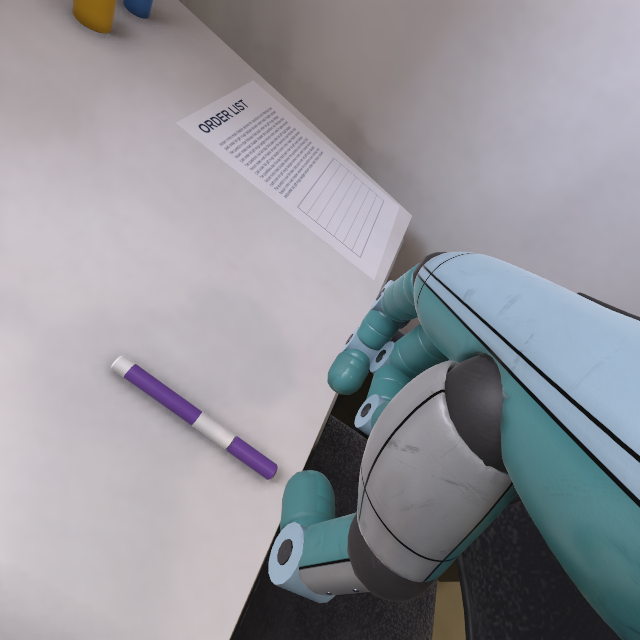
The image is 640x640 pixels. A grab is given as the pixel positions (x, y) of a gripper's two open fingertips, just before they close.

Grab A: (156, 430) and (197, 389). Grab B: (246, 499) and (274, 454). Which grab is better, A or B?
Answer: A

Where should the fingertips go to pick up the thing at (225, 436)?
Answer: [[181, 441], [209, 403]]

